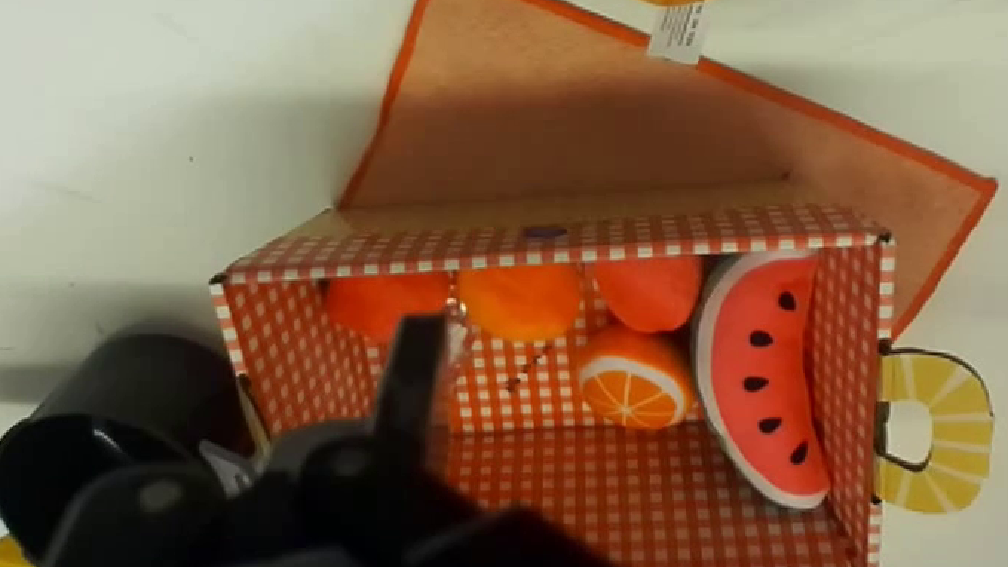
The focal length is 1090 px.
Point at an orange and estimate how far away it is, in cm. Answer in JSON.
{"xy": [628, 365], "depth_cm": 50.2}
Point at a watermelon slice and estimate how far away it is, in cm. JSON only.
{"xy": [753, 316], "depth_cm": 46.8}
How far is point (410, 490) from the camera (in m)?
0.111
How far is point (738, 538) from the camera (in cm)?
50.8
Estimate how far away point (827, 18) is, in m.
0.472
